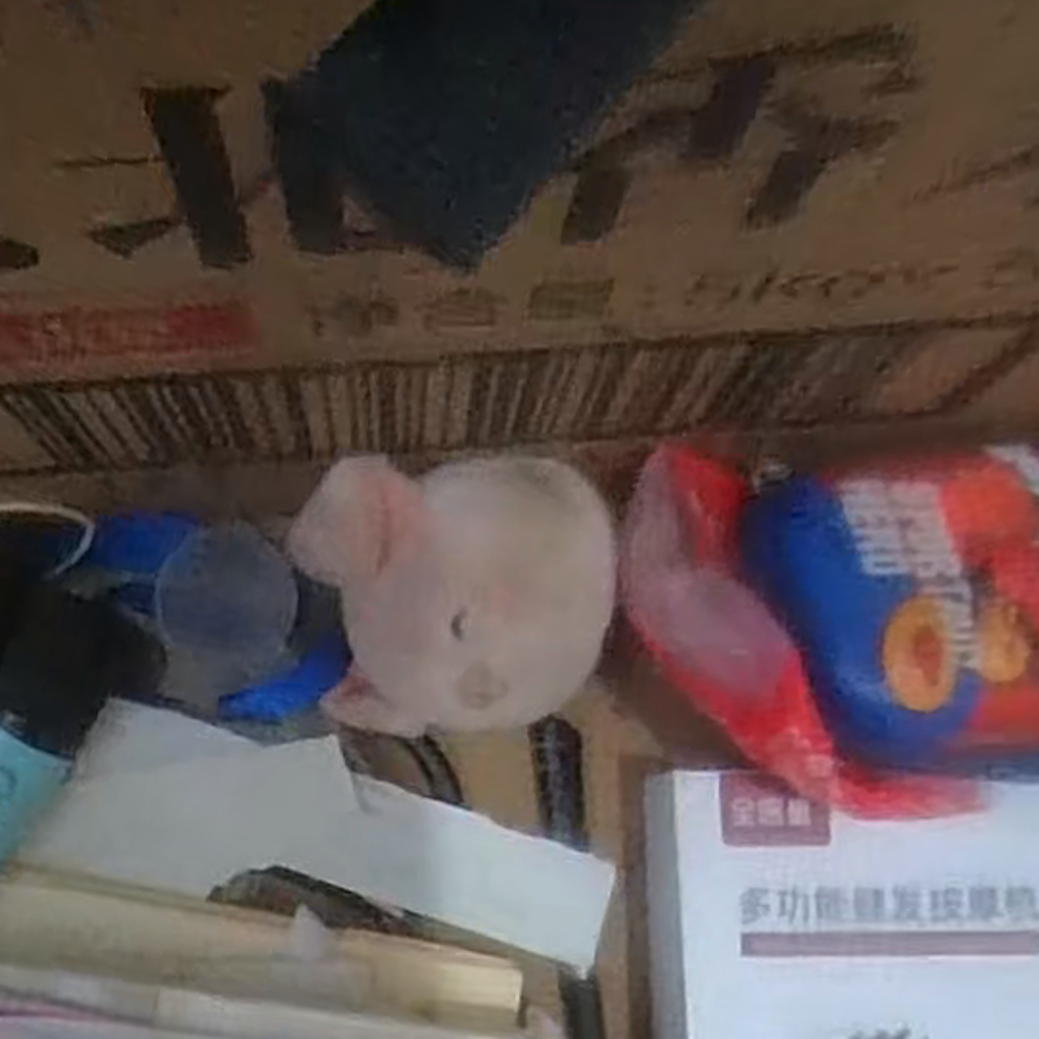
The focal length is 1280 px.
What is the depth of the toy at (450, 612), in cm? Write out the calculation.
Edges: (286, 550), (616, 550)
True span ≈ 10.2 cm
Apparent span = 616 - 286 = 330 px
Distance from the camera = focal length * true span / apparent span = 1280 * 10.2 / 330 = 39.6 cm
